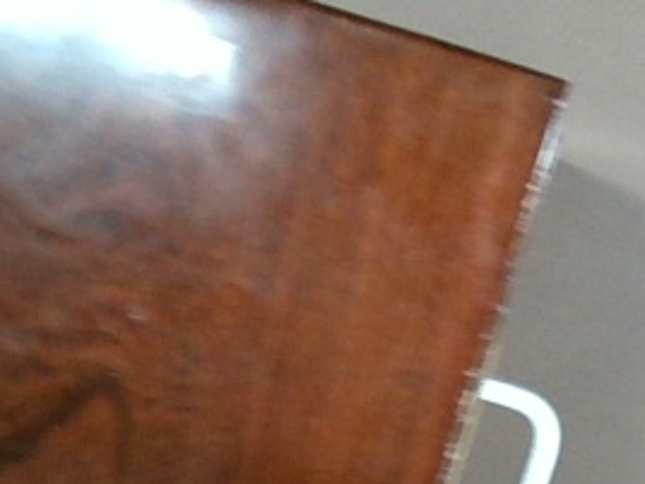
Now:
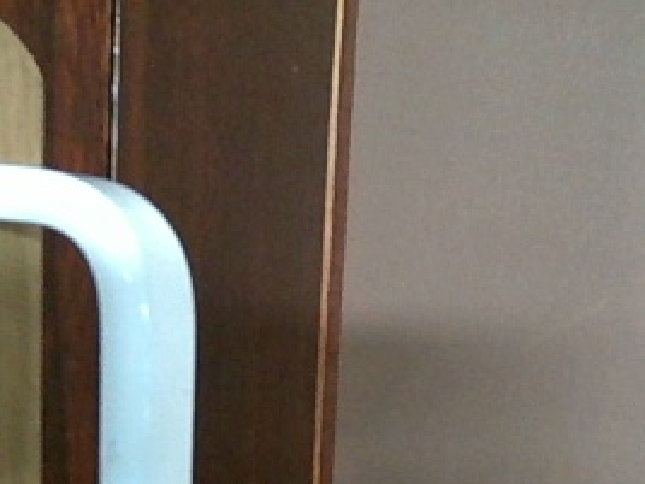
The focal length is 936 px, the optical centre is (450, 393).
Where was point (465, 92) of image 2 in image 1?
[564, 275]
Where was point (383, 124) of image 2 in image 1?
[513, 279]
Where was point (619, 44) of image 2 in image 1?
out of view
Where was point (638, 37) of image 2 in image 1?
out of view
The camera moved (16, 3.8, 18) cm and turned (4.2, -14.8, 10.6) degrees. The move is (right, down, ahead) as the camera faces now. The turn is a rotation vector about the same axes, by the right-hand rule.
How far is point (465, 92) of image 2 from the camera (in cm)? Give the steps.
Same point in image 1: (564, 275)
Lens distortion: small
With the camera's turn undone = (564, 275) rotated by (-4.2, 14.8, -10.6) degrees = (801, 296)
Disparity in x = 801 - 465 = 336 px
Pixels from centre = 801 - 450 = 351 px
Depth = (focal length * move right - pixels from centre * move ahead) / disparity = (936 * 16 - 351 * 18) / 336 = (14976 - 6318) / 336 = 8658 / 336 = 25.8 cm
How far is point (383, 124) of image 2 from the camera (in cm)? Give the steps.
Same point in image 1: (513, 279)
Lens distortion: small
With the camera's turn undone = (513, 279) rotated by (-4.2, 14.8, -10.6) degrees = (746, 311)
Disparity in x = 746 - 383 = 363 px
Pixels from centre = 746 - 450 = 296 px
Depth = (focal length * move right - pixels from centre * move ahead) / disparity = (936 * 16 - 296 * 18) / 363 = (14976 - 5328) / 363 = 9648 / 363 = 26.6 cm
